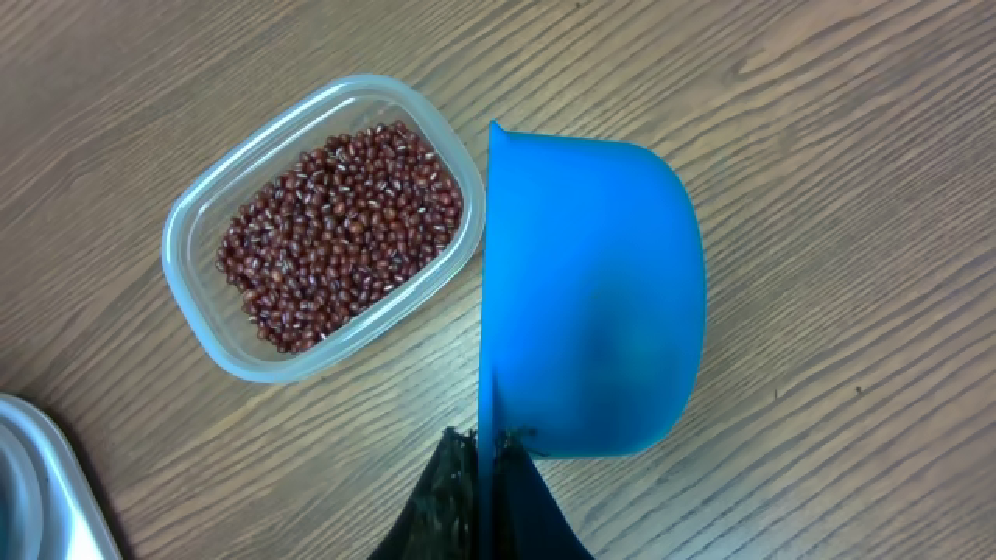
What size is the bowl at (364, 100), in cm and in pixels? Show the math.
True span: about 16.1 cm
Opposite edges: (191, 327), (454, 132)
Apparent span = sqrt((454 - 191)^2 + (327 - 132)^2) = 327 px
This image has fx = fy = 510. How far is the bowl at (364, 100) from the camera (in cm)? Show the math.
Distance = focal length * true span / apparent span = 510 * 16.1 / 327 = 25.1 cm
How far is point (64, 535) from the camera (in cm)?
29.9
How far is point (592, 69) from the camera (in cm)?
31.3
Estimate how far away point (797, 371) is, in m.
0.282
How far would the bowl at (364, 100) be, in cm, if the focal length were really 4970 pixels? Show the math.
Distance = focal length * true span / apparent span = 4970 * 16.1 / 327 = 244.7 cm
